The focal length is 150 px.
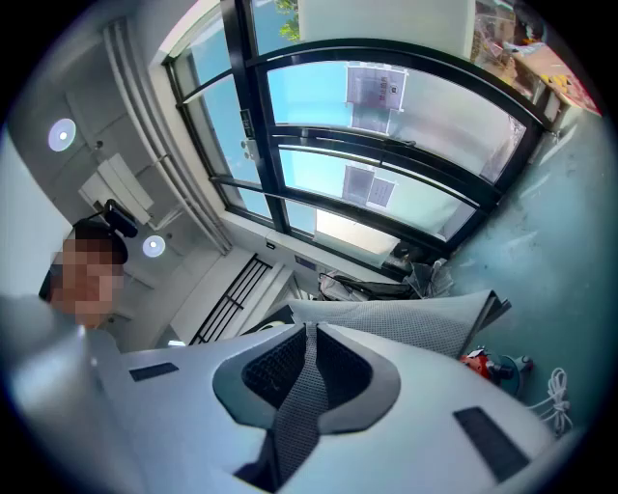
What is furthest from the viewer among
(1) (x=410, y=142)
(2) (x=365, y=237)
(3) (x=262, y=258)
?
(3) (x=262, y=258)

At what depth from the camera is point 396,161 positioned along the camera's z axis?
100.9 cm

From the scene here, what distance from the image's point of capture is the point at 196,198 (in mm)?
2481

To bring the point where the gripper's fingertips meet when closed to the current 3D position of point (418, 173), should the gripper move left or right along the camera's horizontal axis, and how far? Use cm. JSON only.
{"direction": "right", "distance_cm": 92.1}

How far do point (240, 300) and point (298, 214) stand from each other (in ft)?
8.547

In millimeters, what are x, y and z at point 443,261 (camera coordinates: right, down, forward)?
(1611, 132, 1394)

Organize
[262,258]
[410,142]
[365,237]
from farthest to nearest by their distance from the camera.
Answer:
[262,258]
[365,237]
[410,142]

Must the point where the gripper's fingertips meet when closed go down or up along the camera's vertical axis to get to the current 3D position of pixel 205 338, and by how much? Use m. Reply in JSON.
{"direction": "down", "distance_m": 2.190}

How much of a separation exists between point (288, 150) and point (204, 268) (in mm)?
3703

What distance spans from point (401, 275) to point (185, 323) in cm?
508.7

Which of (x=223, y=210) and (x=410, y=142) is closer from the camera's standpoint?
(x=410, y=142)

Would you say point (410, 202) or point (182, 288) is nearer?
point (410, 202)

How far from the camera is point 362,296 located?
2021 millimetres

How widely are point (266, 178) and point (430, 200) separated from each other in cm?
191.2

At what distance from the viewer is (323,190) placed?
1.675 meters

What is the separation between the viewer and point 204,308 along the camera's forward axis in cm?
313.7

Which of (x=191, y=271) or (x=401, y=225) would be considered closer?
(x=401, y=225)

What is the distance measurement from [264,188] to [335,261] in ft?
5.284

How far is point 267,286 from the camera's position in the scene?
126.28 inches

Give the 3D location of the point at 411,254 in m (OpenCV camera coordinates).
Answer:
(1.445, 0.046, 1.827)

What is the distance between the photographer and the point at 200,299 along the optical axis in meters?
3.225

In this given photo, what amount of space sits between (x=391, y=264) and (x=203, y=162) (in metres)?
3.890

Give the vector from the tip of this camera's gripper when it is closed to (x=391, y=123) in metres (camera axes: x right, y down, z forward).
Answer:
(0.625, -1.016, 0.703)

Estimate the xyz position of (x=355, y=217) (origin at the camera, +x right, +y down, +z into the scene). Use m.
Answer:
(0.547, -0.398, 1.670)

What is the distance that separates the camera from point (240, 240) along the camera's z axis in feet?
11.735

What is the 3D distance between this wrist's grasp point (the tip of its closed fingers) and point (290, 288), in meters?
3.856

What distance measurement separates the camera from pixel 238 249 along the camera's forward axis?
3.842 metres
